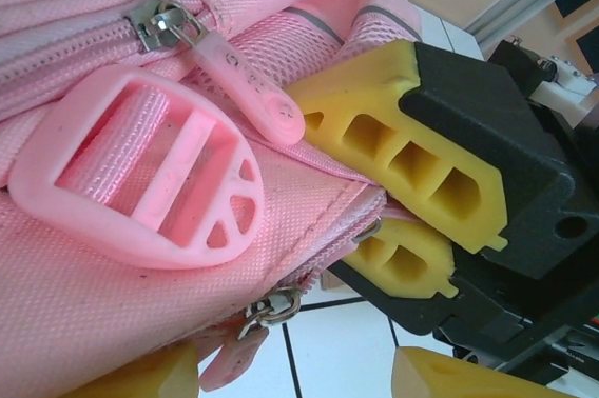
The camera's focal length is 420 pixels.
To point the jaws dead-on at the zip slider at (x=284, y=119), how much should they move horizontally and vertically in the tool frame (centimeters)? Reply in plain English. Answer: The sideways and vertical offset from the gripper's axis to the zip slider at (x=284, y=119) is 0.2 centimeters to the left and 5.0 centimeters up.
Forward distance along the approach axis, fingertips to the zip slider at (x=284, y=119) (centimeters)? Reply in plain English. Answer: For the fingertips to be even with the zip slider at (x=284, y=119), the arm must advance 2.3 centimeters.
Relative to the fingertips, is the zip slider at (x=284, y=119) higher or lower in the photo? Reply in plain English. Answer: In the photo, the zip slider at (x=284, y=119) appears higher than the fingertips.
